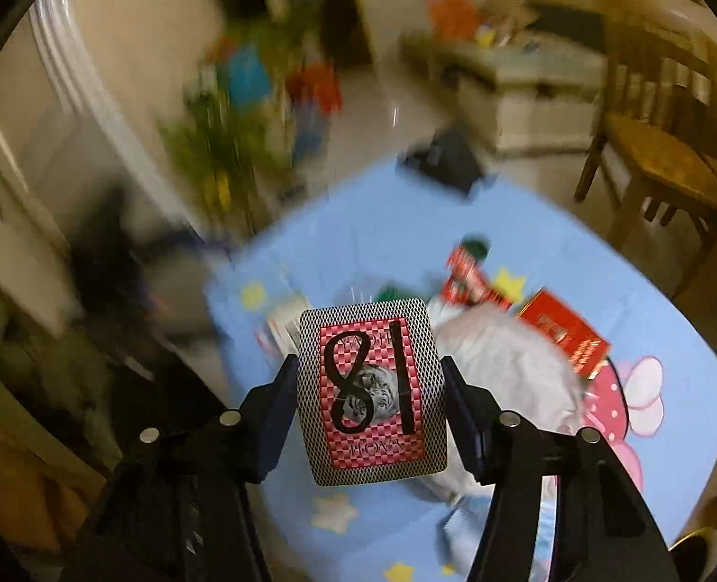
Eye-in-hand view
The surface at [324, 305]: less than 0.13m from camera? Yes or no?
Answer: No
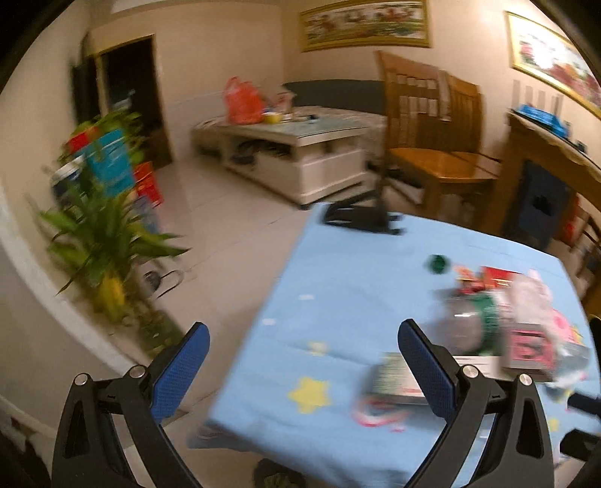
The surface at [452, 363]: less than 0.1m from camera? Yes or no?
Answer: Yes
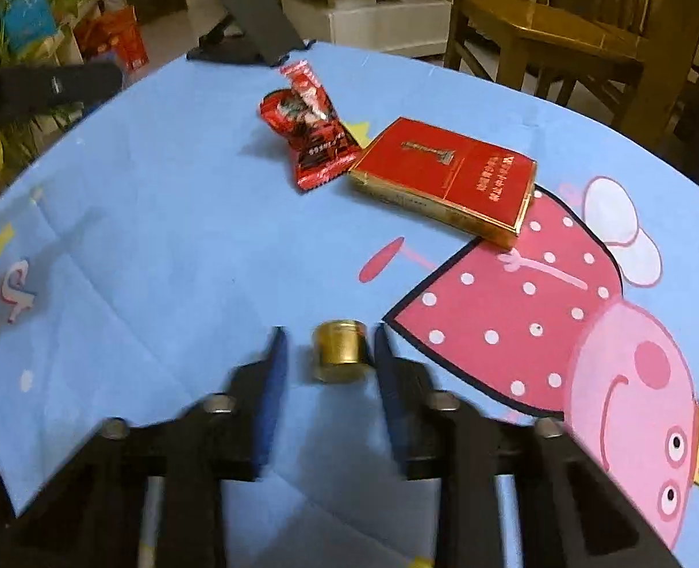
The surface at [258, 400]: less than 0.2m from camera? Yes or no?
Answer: Yes
